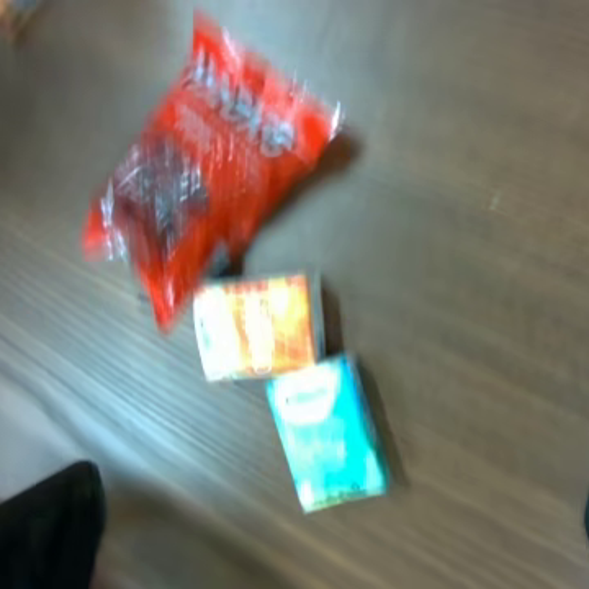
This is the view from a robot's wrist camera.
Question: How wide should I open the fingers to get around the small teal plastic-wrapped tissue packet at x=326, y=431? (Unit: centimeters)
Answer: about 5.2 cm

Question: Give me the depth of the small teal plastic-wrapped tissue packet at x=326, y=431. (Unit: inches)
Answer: about 11.7 in

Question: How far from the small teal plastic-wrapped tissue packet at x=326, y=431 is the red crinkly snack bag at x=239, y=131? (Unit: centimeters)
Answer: about 17.6 cm

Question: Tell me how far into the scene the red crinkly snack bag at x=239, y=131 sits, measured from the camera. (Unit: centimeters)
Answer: about 30.2 cm

